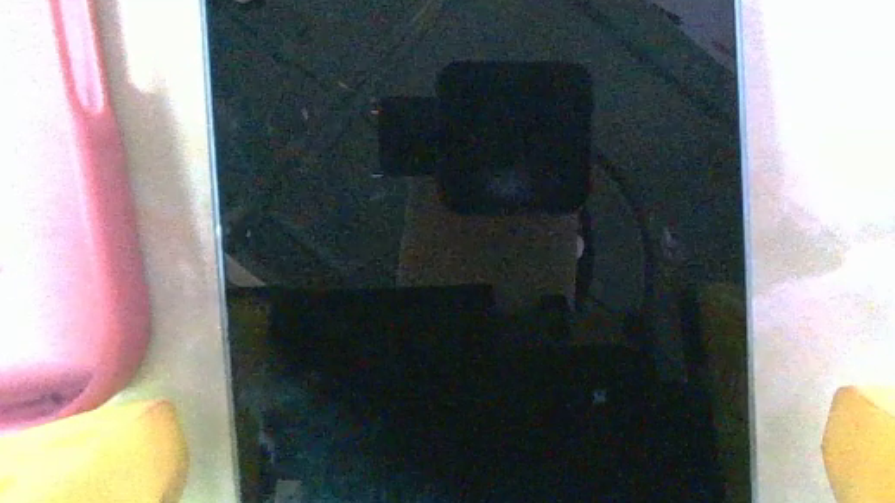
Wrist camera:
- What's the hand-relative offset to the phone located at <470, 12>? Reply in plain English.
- 0.5 cm left, 5.2 cm up and 2.5 cm forward to get there.
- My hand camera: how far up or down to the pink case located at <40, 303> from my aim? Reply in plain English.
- Move 1.3 cm up.
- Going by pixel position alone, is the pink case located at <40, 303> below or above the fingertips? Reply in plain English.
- The pink case located at <40, 303> appears above the fingertips in the photo.
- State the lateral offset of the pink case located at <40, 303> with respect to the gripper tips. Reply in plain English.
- Best guess: 6.7 cm left.
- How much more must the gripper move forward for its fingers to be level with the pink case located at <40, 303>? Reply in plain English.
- Approximately 1.0 cm.
